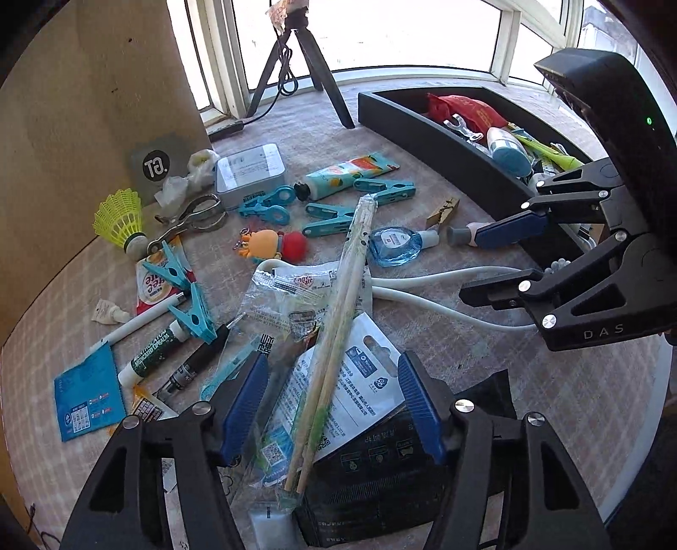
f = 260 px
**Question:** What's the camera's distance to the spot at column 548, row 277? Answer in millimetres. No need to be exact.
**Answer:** 92 mm

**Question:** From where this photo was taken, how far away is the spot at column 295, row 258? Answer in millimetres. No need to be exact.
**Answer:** 183 mm

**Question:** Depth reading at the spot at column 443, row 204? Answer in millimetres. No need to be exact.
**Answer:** 198 mm

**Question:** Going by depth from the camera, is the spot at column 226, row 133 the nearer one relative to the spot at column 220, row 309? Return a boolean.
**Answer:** false

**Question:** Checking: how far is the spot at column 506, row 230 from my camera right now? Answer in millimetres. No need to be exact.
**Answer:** 148 mm

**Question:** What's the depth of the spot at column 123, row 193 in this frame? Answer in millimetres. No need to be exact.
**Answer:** 185 mm

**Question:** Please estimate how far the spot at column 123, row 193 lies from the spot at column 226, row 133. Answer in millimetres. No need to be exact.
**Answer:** 178 mm

